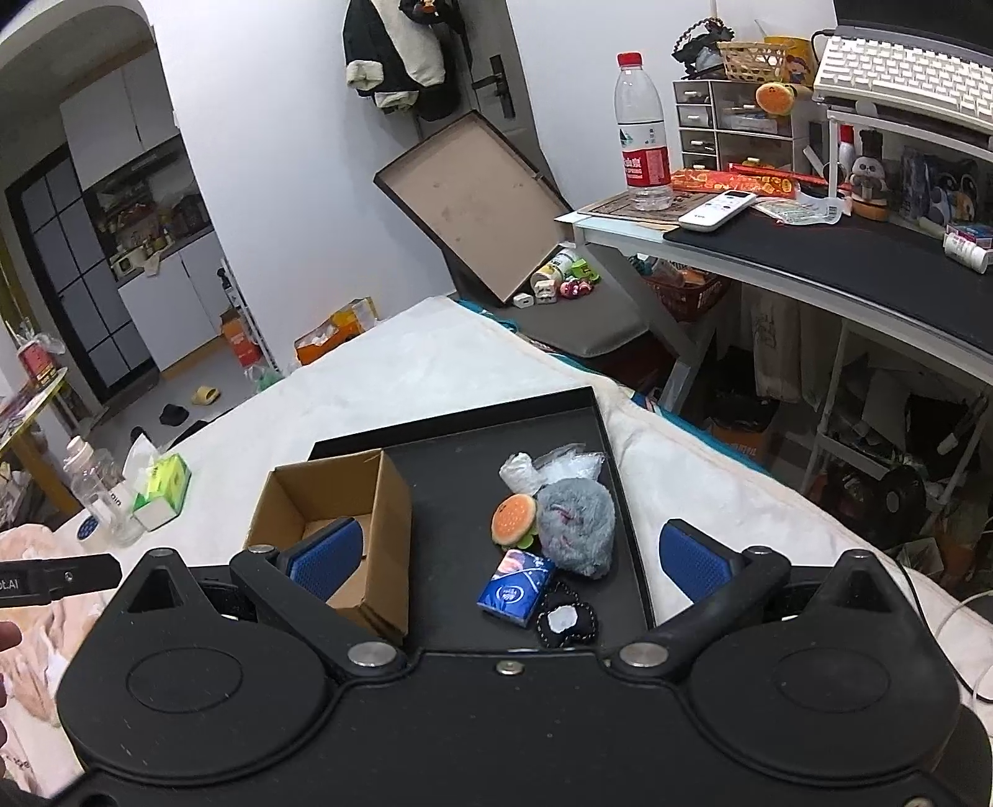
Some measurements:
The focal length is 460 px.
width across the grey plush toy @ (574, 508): 6.8 centimetres
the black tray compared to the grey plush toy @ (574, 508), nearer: the grey plush toy
